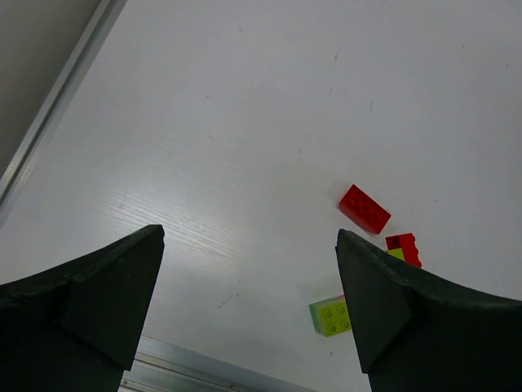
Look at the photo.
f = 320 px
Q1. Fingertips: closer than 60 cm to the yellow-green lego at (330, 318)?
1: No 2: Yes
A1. 2

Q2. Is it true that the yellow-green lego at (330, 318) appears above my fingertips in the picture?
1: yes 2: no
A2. 2

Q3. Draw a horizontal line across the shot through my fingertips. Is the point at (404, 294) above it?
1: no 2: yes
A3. 1

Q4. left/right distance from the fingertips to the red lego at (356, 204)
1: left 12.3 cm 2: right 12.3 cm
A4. 2

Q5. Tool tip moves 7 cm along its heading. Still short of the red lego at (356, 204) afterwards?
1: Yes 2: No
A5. 1

